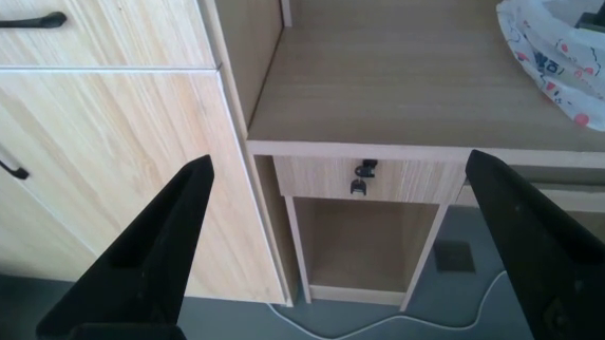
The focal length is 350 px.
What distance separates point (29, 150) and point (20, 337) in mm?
660

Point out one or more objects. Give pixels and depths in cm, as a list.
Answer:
- bag [570, 56]: 43.1 cm

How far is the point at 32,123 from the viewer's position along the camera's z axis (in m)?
0.467

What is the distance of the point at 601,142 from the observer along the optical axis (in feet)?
1.425

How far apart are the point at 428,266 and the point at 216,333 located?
60.7cm

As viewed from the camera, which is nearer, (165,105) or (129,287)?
(129,287)

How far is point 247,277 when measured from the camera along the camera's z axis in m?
0.760

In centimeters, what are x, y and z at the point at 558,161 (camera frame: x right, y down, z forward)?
(32.5, -1.1, 43.7)

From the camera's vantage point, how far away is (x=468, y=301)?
923 millimetres

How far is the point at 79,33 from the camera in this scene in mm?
364

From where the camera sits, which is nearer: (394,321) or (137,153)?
(137,153)

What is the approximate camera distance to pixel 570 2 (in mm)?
456

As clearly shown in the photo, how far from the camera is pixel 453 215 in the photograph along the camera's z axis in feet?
3.539

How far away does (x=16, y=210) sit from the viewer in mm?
640

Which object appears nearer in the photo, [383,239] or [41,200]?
[41,200]

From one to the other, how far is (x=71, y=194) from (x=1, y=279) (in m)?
0.632

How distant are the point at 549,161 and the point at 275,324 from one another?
73.3 centimetres

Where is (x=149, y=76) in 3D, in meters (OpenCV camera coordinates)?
(-0.173, -0.105, 0.395)
